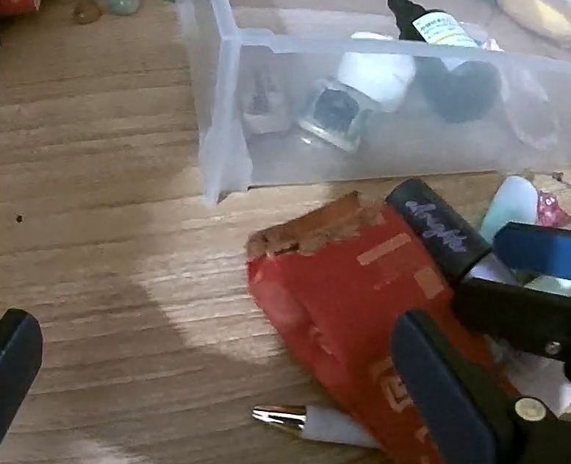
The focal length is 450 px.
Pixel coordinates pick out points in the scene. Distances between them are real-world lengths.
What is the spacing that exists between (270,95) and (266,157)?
0.111 ft

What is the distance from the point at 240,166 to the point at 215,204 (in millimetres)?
20

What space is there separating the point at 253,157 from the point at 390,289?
0.069 m

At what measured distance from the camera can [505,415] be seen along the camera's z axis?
2.89 inches

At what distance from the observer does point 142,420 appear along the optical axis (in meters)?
0.127

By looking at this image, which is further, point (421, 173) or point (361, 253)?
point (421, 173)

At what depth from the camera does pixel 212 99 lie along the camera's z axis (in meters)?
0.135

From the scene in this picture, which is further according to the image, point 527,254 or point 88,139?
point 88,139

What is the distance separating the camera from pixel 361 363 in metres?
0.128

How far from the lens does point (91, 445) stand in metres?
0.118

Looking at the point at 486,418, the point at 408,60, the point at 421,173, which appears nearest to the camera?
the point at 486,418

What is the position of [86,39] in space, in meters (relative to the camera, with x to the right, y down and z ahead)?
(-0.113, -0.110, 0.224)

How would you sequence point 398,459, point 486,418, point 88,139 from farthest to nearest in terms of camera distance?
point 88,139
point 398,459
point 486,418

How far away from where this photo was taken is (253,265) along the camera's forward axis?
0.147m

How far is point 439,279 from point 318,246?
0.043 m

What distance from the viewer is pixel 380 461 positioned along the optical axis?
134 millimetres

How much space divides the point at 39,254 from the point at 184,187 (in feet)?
0.210

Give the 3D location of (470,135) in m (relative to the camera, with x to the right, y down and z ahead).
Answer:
(0.084, -0.041, 0.188)

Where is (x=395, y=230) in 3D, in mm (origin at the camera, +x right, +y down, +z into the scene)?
(39, 0, 155)

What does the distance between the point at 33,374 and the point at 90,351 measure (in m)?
0.041

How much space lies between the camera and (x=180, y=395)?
5.27 inches

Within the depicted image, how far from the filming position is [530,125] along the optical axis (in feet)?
0.629

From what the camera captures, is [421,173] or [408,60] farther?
[421,173]
